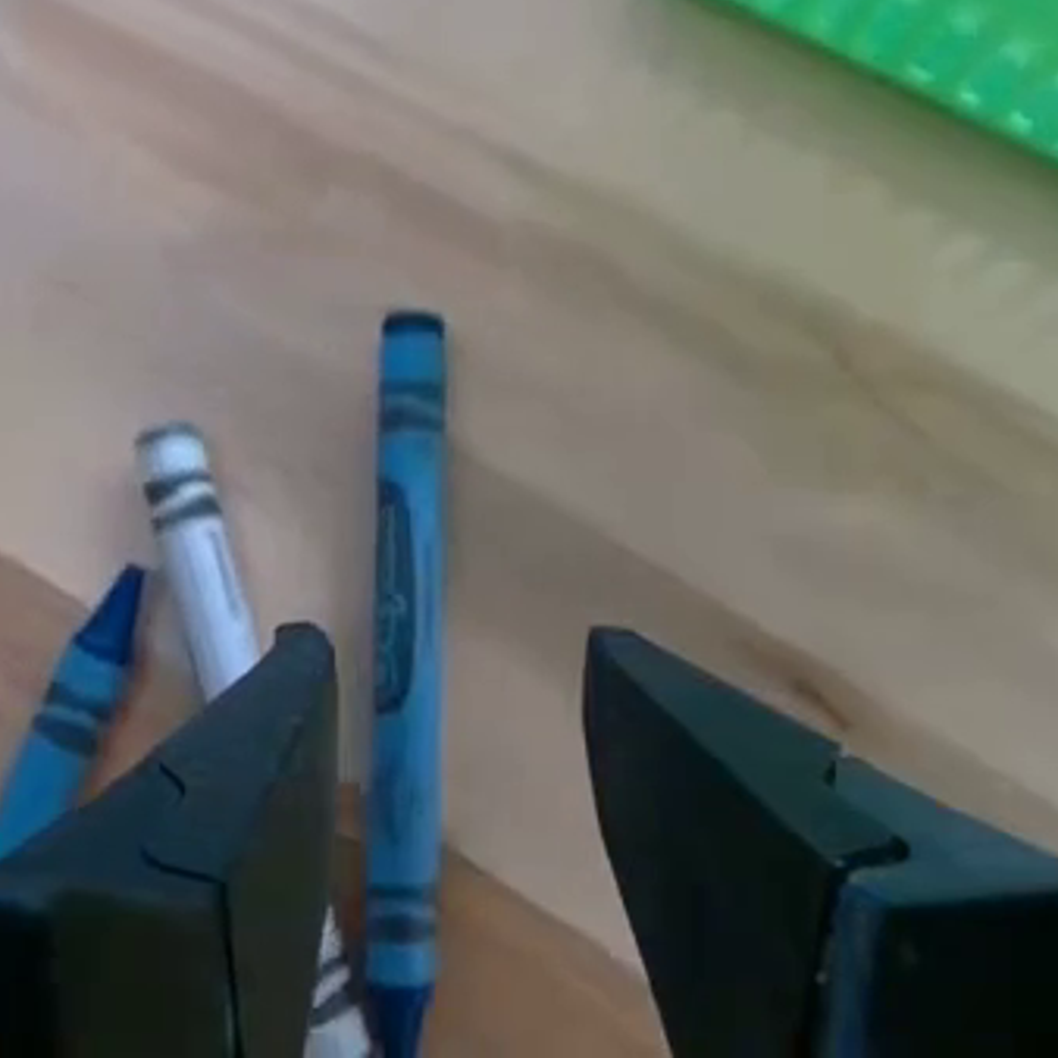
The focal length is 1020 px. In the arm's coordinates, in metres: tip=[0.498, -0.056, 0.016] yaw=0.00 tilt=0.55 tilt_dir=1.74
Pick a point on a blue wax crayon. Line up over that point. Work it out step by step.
Blue wax crayon: pixel (86, 693)
Spot straight below the gripper: (480, 668)
Error right in the picture ~ -0.049 m
Error up in the picture ~ -0.003 m
Picture right, in the arm's axes = (cos(yaw), sin(yaw)) = (cos(0.00), sin(0.00)) = (1.000, 0.000)
Picture up, in the arm's axes = (-sin(yaw), cos(yaw)) = (0.000, 1.000)
Move = error right * picture right + error up * picture up = -0.049 * (1.000, 0.000) + (-0.003) * (0.000, 1.000) = (-0.049, -0.003) m
Target = tip + move = (0.498, -0.056) + (-0.049, -0.003) = (0.449, -0.059) m
Length of the move = sqrt((-0.049)**2 + (-0.003)**2) = 0.049 m
Already lined up (within 0.02 m)? 0.049 >= 0.02, so no
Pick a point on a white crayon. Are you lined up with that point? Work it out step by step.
White crayon: pixel (183, 496)
Spot straight below the gripper: (480, 668)
Error right in the picture ~ -0.037 m
Error up in the picture ~ 0.022 m
Picture right, in the arm's axes = (cos(yaw), sin(yaw)) = (cos(0.00), sin(0.00)) = (1.000, 0.000)
Picture up, in the arm's axes = (-sin(yaw), cos(yaw)) = (0.000, 1.000)
Move = error right * picture right + error up * picture up = -0.037 * (1.000, 0.000) + 0.022 * (0.000, 1.000) = (-0.037, 0.022) m
Target = tip + move = (0.498, -0.056) + (-0.037, 0.022) = (0.461, -0.034) m
Length of the move = sqrt((-0.037)**2 + 0.022**2) = 0.043 m
Lined up (within 0.02 m)? 0.043 >= 0.02, so no
